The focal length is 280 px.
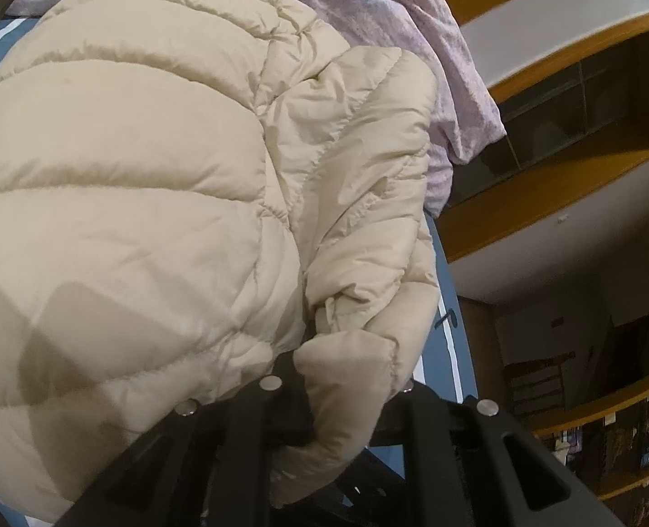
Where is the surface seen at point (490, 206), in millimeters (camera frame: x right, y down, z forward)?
(949, -330, 1369)

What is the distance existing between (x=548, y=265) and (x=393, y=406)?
2.62 metres

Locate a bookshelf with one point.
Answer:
[634,443]

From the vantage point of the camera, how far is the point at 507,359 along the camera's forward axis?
3.59 m

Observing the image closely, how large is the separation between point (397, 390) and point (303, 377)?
0.03 meters

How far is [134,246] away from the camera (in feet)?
0.22

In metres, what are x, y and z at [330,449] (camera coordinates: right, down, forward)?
(0.001, 0.053, 0.067)

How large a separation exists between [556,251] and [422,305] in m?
2.29

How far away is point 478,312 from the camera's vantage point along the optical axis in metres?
3.07

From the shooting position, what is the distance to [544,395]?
2.66 metres

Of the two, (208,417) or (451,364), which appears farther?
(451,364)

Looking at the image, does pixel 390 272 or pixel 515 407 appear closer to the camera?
pixel 390 272

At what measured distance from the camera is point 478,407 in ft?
0.21

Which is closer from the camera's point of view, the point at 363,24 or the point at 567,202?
the point at 363,24

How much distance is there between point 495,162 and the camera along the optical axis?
1200 millimetres

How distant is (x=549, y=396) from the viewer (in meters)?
2.58

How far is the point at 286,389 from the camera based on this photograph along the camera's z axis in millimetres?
81

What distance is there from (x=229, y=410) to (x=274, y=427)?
1.5 cm

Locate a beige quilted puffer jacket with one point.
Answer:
[135, 193]
